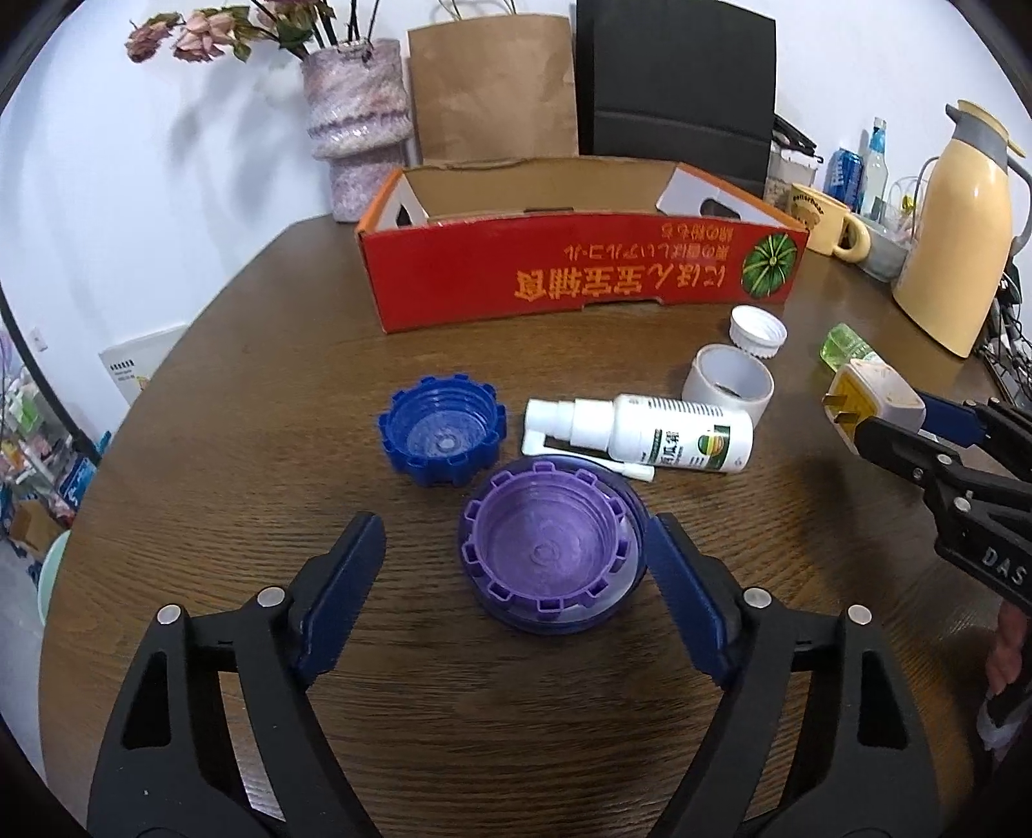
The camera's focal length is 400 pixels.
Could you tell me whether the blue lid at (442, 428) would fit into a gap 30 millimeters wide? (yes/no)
No

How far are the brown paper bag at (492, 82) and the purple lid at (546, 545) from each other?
About 497 millimeters

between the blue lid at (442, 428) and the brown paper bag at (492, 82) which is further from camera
The brown paper bag

